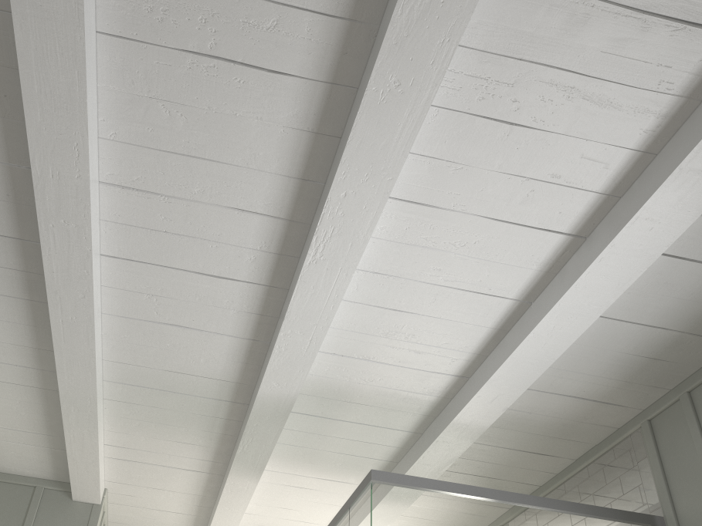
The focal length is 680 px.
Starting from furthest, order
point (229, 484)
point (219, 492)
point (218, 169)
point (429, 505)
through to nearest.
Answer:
point (219, 492), point (229, 484), point (429, 505), point (218, 169)

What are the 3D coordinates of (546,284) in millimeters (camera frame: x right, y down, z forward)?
(666, 73, 2413)

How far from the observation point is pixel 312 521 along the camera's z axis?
4.36 metres

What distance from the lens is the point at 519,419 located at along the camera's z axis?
318 cm

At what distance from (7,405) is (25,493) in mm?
986

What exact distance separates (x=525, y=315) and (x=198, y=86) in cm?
143

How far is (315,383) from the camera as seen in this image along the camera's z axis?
2.99 m

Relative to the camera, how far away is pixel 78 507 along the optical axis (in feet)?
13.1

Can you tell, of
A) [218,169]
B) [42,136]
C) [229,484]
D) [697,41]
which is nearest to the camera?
[697,41]

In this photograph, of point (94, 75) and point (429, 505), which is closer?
point (94, 75)

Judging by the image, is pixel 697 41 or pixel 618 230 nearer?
pixel 697 41

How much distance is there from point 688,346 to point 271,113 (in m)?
1.84

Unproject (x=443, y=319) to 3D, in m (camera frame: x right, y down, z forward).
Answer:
(0.34, 0.21, 2.59)

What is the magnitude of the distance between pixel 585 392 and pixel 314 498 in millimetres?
1816

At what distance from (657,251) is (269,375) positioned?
1483 mm

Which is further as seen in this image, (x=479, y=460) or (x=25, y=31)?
(x=479, y=460)

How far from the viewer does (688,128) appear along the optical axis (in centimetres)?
185

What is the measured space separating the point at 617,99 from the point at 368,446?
86.8 inches

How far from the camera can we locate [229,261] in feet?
7.74

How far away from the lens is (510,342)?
2613 millimetres

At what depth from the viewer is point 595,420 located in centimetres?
316

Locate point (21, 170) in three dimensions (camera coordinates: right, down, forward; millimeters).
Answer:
(-1022, -287, 2039)

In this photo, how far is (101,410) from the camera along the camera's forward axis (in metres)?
3.21
